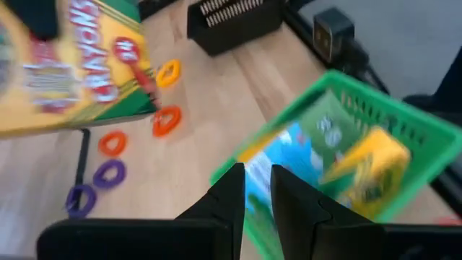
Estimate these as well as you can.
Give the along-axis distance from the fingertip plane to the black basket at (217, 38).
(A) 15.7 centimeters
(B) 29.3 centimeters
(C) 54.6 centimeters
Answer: (B)
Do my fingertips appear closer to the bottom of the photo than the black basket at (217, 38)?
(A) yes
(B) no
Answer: (A)
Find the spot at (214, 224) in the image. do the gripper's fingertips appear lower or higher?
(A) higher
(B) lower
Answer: (A)
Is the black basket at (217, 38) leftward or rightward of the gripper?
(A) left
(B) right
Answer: (A)
